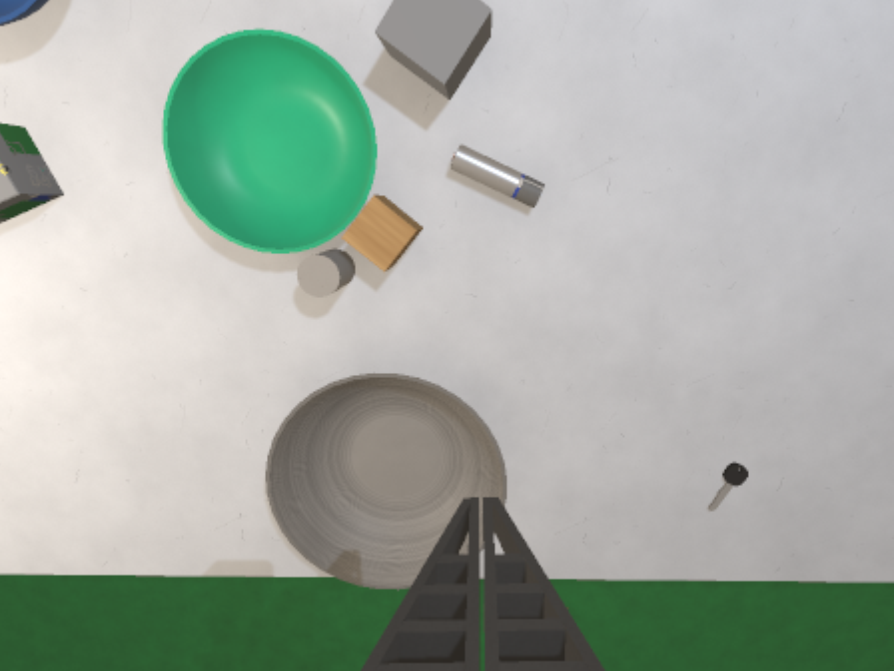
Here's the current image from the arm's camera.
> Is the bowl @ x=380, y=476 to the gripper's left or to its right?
left
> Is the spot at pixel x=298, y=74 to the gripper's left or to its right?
left
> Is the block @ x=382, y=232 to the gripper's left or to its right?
left
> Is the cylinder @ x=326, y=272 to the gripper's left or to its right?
left
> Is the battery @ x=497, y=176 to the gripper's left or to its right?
right
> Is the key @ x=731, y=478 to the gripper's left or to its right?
right
